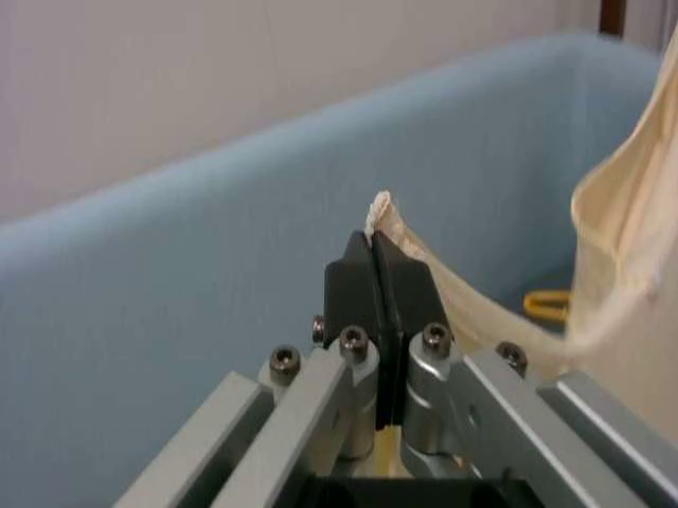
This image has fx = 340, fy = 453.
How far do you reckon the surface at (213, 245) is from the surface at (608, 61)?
0.746 m.
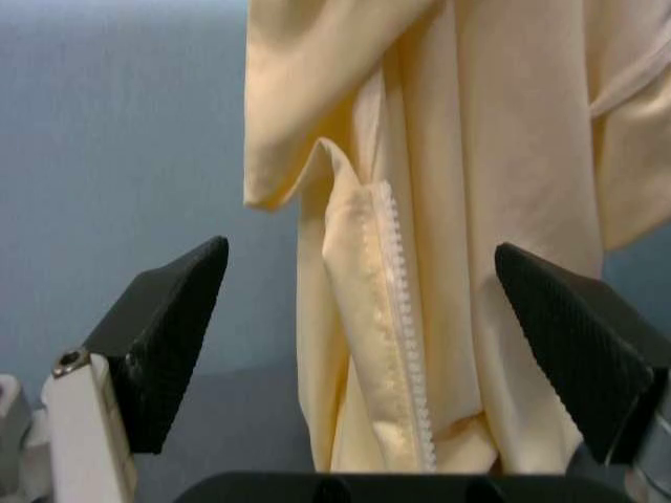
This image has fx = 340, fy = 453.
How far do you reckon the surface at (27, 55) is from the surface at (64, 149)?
0.076 m.
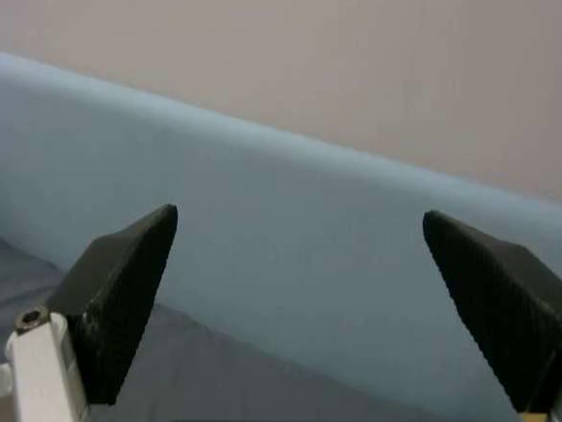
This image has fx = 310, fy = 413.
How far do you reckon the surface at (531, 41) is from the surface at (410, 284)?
0.428 m.
